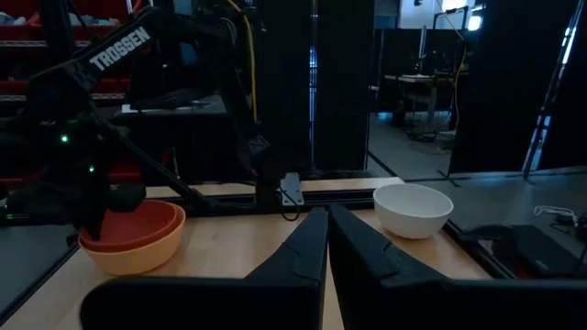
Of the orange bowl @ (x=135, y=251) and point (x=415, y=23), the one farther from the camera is point (x=415, y=23).
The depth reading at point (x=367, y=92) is 2.48 m.
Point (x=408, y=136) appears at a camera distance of 4.18 m.
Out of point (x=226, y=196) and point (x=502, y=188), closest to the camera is point (x=226, y=196).
